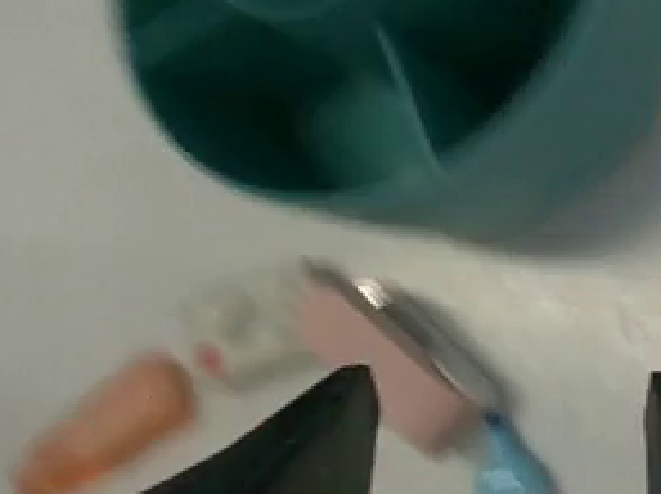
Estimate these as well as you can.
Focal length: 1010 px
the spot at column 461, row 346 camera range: 0.335 metres.
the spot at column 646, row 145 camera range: 0.308 metres.
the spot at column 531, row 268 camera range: 0.325 metres.
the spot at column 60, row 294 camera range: 0.432 metres.
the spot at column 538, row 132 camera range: 0.245 metres.
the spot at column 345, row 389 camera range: 0.138 metres.
